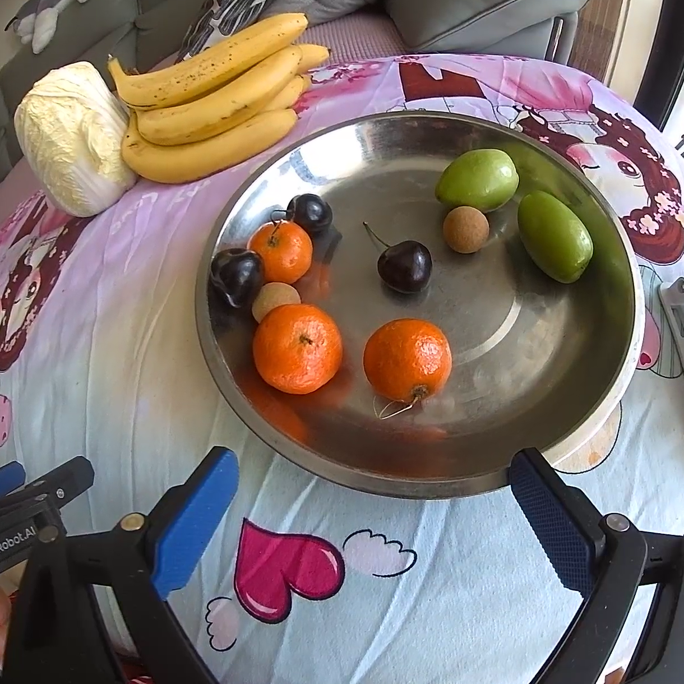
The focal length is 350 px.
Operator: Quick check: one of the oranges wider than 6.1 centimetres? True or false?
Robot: False.
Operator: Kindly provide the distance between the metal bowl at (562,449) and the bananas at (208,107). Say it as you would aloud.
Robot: Thirty-three centimetres.
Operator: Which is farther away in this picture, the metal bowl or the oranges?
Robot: The oranges.
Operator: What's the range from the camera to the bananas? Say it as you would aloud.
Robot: Twenty-one centimetres.
